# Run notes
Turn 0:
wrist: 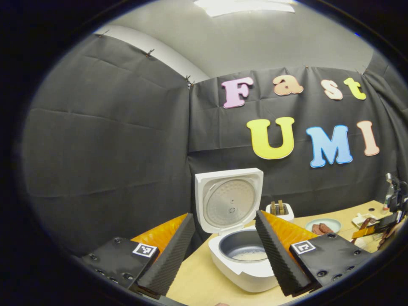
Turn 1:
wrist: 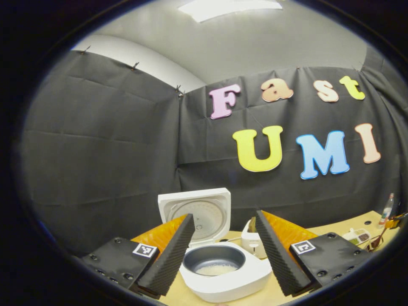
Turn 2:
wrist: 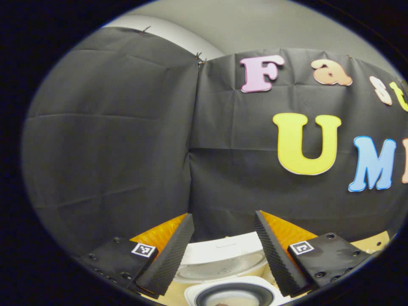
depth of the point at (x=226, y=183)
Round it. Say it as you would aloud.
Seventy-five centimetres.
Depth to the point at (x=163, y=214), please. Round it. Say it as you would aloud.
Seventy-six centimetres.
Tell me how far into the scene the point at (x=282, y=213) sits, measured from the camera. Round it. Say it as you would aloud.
Fifty-five centimetres.
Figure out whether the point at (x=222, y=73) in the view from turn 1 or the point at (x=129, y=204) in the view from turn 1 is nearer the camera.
The point at (x=129, y=204) in the view from turn 1.
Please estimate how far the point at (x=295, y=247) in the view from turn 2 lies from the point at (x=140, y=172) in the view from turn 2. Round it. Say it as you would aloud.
Seventy-four centimetres.
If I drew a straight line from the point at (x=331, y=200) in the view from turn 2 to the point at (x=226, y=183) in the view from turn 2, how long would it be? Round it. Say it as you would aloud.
Sixty centimetres.
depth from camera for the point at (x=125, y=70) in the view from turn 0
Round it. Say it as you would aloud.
Sixty-six centimetres.
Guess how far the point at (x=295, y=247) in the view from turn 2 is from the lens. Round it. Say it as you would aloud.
Five centimetres.
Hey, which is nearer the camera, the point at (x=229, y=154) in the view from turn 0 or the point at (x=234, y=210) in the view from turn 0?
The point at (x=234, y=210) in the view from turn 0.
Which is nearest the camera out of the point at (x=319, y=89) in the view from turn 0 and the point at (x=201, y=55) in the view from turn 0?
The point at (x=319, y=89) in the view from turn 0.
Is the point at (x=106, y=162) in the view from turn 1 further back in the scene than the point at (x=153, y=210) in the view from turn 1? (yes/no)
No.
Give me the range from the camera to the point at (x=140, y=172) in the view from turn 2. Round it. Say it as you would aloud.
Sixty-seven centimetres.
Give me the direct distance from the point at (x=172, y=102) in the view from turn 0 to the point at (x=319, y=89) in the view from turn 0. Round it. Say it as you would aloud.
One hundred thirty centimetres.
